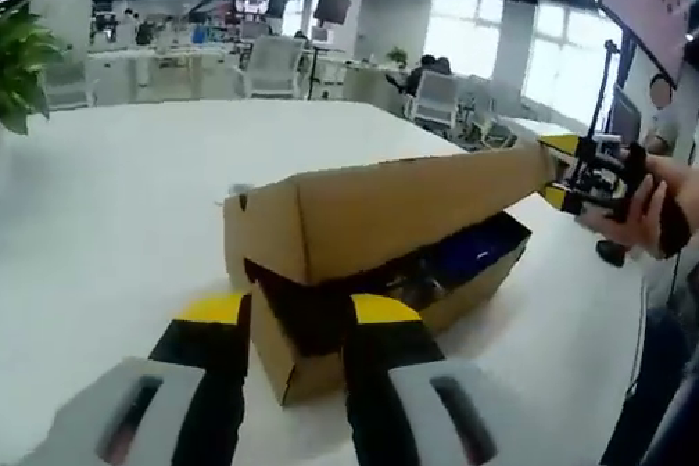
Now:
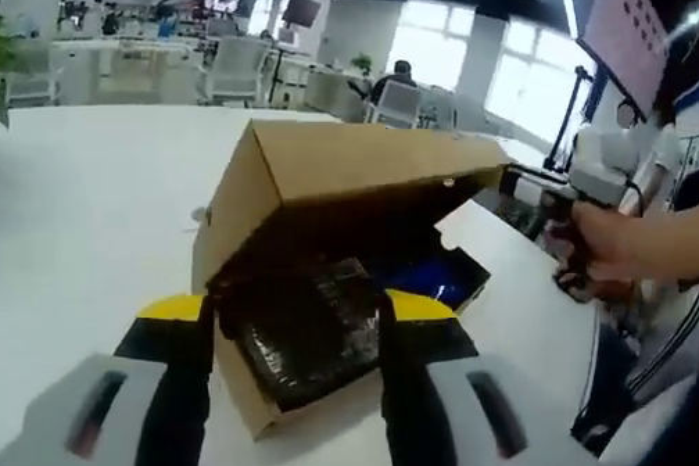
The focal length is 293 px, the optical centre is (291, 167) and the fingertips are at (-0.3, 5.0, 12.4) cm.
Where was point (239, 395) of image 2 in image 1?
[269, 361]
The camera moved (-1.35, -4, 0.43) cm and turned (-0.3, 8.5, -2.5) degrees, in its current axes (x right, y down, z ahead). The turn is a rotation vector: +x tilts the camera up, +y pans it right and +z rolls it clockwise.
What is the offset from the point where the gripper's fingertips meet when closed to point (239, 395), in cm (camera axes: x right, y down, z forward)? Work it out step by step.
In image 1: (269, 361)
Lens distortion: too large to triangulate
Depth by eye ~ 17.8 cm
Right of the camera ~ -4.2 cm
Down from the camera ~ 18.3 cm
From the fingertips = (right, down, depth) - fingertips = (-4.2, 18.3, 17.8) - (-0.3, 5.0, 12.4) = (-3.9, 13.3, 5.4) cm
Between the fingers? no
